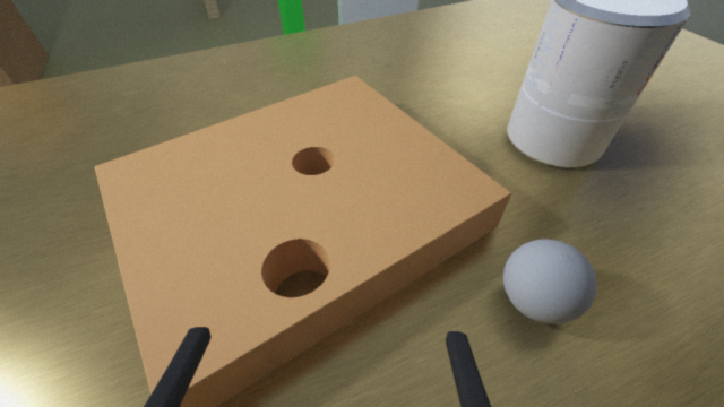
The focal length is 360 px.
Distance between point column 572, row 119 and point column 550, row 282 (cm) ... 13.0 centimeters
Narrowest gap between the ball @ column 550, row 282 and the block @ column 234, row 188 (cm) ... 2.6 centimeters
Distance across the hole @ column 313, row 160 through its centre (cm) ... 2.8 centimeters
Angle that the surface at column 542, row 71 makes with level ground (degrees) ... 90°
